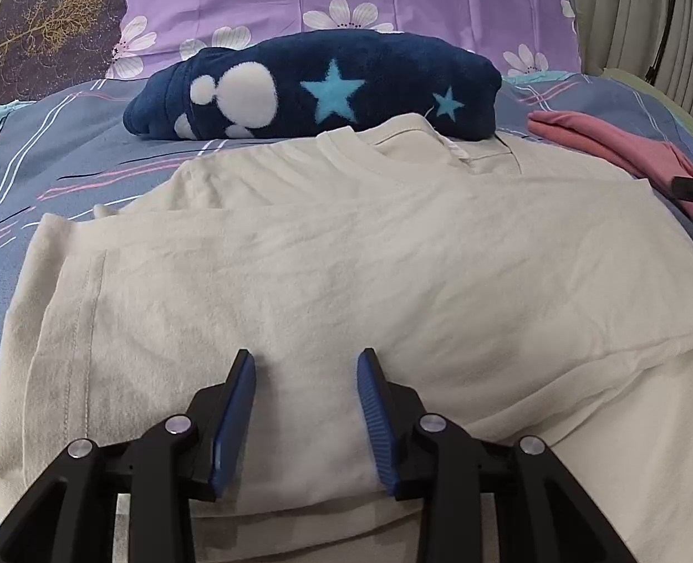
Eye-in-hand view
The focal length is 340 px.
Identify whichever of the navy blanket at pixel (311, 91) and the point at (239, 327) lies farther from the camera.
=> navy blanket at pixel (311, 91)
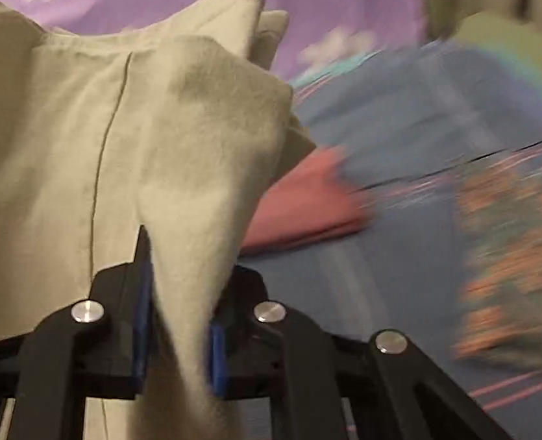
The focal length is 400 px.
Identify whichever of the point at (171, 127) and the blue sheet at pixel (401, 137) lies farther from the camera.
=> blue sheet at pixel (401, 137)
